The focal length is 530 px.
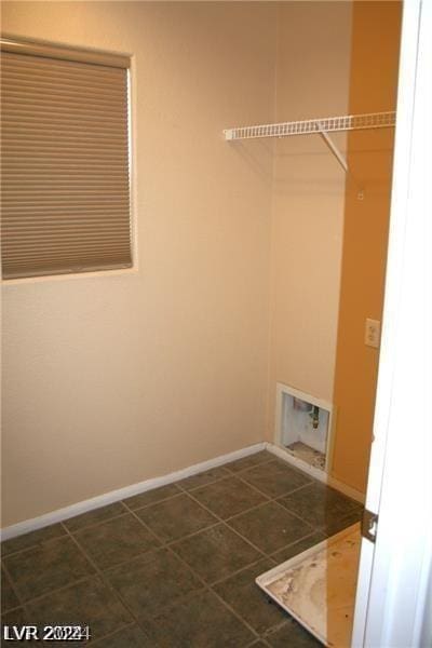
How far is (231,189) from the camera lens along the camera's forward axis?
2.75 m

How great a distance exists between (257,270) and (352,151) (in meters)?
0.81

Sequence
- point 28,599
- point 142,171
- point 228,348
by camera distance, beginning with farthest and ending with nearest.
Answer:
point 228,348 > point 142,171 > point 28,599

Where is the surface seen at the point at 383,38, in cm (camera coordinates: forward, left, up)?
(226, -71, 121)

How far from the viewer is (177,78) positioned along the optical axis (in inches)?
96.7

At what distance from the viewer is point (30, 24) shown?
2.02 metres

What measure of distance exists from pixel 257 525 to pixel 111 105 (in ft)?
6.58

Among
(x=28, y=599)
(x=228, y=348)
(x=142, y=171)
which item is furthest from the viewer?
(x=228, y=348)

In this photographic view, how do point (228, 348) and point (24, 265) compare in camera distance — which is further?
point (228, 348)

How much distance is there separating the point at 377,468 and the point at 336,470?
2030mm

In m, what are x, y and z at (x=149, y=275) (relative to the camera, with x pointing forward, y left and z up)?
(2.55, 0.32, 0.23)

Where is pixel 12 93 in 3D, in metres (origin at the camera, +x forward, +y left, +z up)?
(2.04, 0.78, 0.88)

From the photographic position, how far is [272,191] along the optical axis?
2926 mm

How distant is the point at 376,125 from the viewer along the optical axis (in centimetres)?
204

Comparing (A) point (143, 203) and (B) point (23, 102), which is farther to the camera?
(A) point (143, 203)

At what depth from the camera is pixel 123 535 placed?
7.92 ft

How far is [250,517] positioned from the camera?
2.55m

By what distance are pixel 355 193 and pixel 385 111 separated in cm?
37

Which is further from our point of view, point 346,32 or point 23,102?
point 346,32

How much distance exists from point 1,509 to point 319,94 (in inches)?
95.8

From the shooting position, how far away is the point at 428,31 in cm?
72

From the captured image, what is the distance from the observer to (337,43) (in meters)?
2.48

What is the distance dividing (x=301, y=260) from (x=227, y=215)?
461 mm
